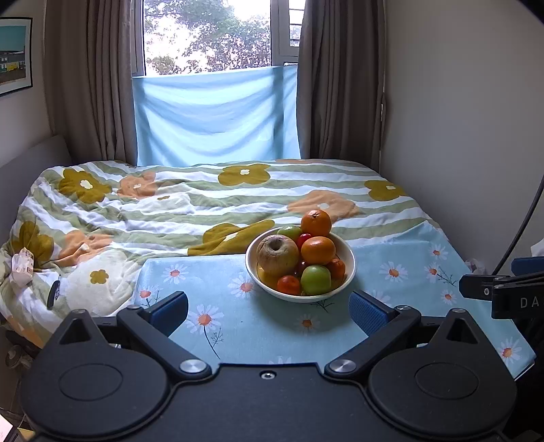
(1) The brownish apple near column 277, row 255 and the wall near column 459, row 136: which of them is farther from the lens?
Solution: wall
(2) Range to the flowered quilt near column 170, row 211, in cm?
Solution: 102.7
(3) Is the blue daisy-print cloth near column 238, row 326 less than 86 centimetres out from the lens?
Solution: Yes.
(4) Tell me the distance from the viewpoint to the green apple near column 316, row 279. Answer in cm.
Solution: 38.8
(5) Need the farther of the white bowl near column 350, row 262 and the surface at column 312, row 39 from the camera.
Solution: surface at column 312, row 39
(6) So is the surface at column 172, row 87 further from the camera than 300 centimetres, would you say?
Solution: No.
